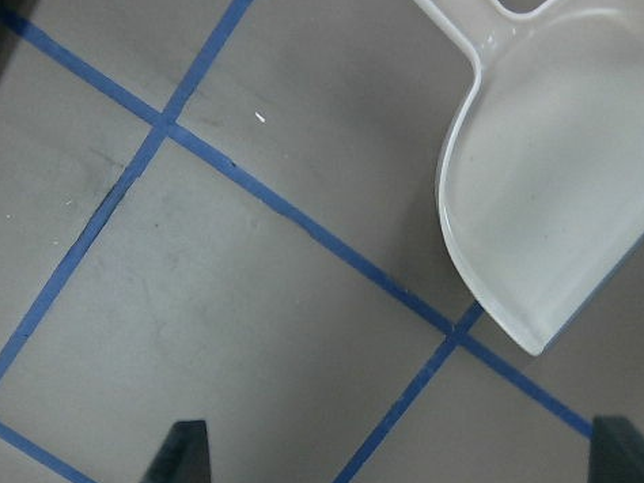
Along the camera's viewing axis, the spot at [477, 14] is 0.40m out.
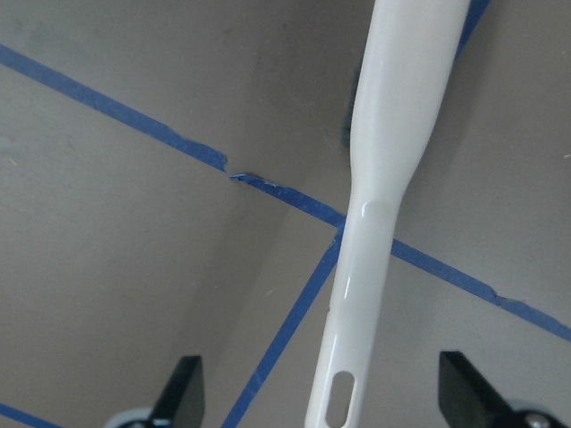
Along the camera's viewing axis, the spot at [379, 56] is 0.18m out.
